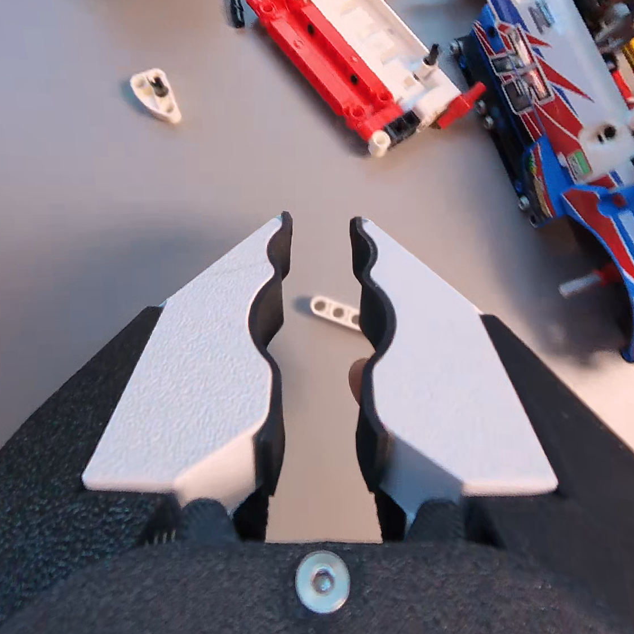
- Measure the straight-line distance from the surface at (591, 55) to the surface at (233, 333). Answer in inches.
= 6.4
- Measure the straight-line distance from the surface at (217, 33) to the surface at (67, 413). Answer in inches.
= 7.7
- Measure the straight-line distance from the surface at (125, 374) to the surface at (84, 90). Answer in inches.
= 7.0
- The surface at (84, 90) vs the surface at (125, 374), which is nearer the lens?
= surface at (125, 374)
